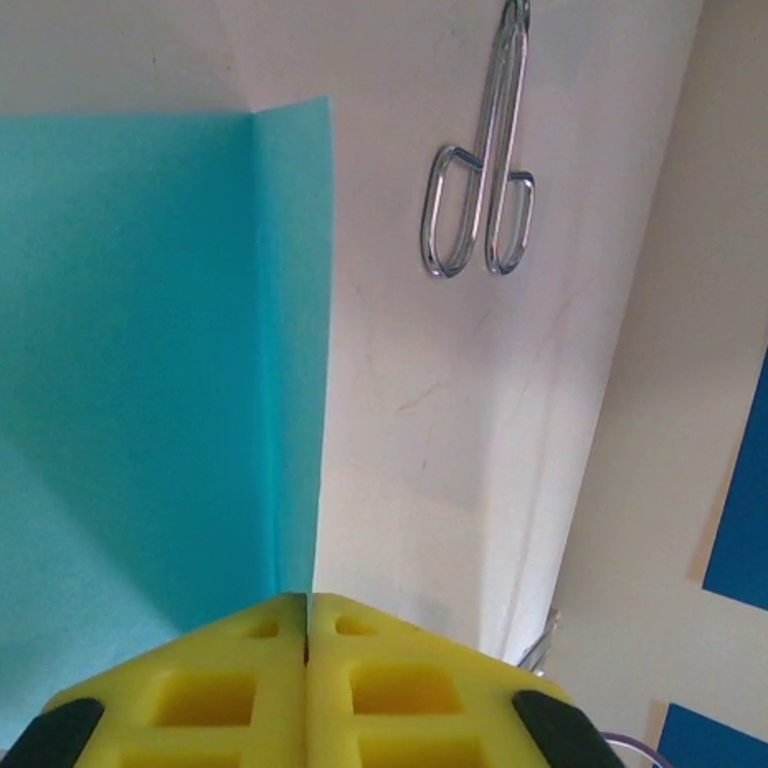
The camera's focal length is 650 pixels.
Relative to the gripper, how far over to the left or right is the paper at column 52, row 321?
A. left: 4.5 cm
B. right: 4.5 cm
A. left: 4.5 cm
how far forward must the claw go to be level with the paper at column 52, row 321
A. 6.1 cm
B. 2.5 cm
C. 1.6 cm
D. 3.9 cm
D. 3.9 cm
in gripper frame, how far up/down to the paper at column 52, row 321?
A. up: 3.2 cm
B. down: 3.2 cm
A. up: 3.2 cm
